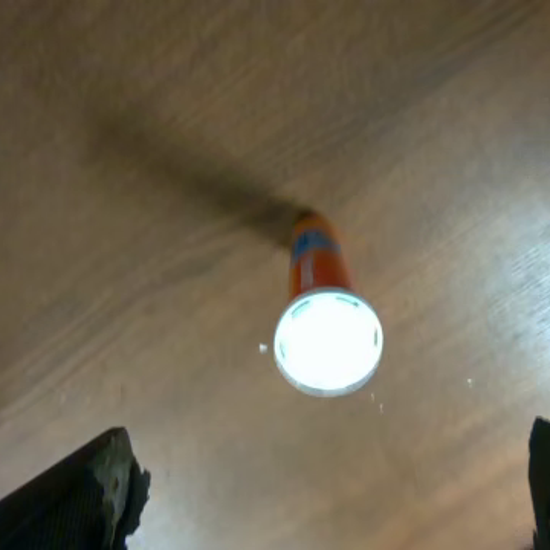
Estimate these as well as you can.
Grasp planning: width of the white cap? 0.033 m
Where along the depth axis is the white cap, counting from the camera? 0.156 m
